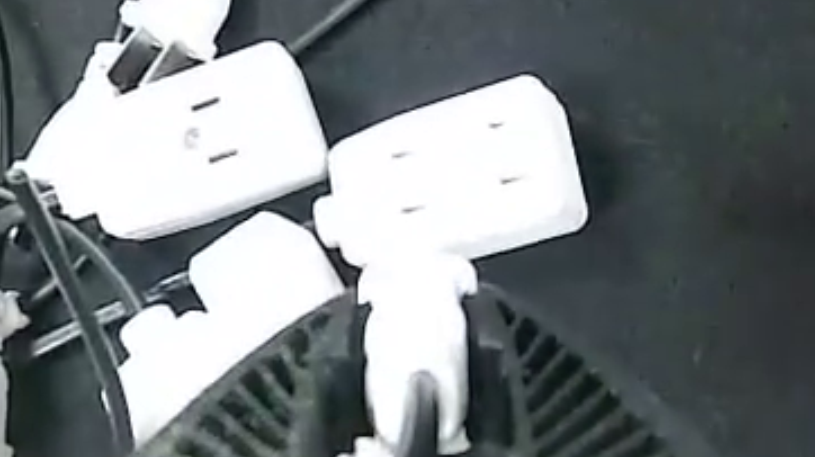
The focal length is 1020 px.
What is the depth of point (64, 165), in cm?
22.8
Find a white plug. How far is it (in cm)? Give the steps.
Location: (469, 174)
Edge pixels: (316, 217), (572, 147)
Size in pixels = sqrt((572 - 316)^2 + (217 - 147)^2) = 265 px
Physical size: about 5.3 cm
Depth = focal length * physical size / size in pixels = 1020 * 5.3 / 265 = 20.4 cm
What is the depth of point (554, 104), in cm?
20.1
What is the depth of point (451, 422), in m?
0.124
